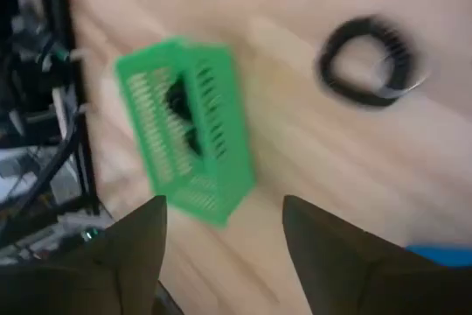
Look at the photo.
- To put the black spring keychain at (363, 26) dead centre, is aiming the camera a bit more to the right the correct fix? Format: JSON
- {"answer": "yes"}
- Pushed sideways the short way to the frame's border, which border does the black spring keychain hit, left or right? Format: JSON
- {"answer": "right"}
